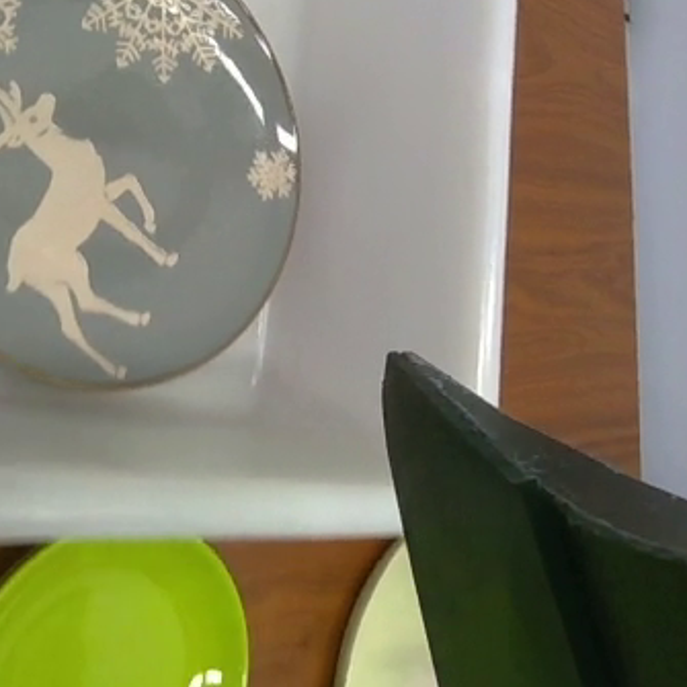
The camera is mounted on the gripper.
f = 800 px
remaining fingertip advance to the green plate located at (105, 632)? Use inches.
Still 0.9 inches.

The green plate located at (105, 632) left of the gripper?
Yes

